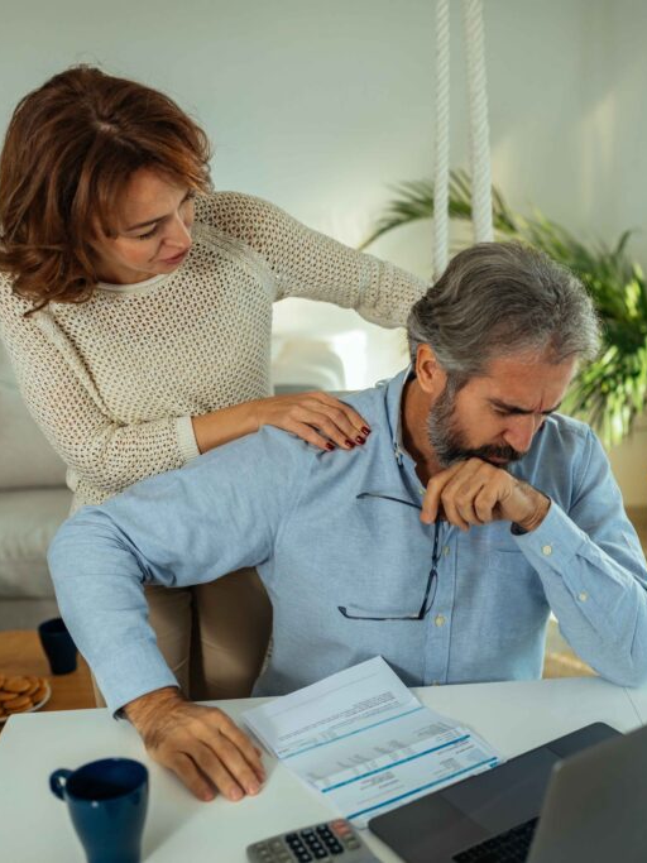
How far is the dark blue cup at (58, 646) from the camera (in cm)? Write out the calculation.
Opposite edges: (49, 619), (68, 674)
True span: about 12.0 cm
Span in pixels = sqrt((68 - 49)^2 + (674 - 619)^2) = 58 px
Focal length: about 1150 px
Depth = focal length * true span / span in pixels = 1150 * 12.0 / 58 = 237.9 cm
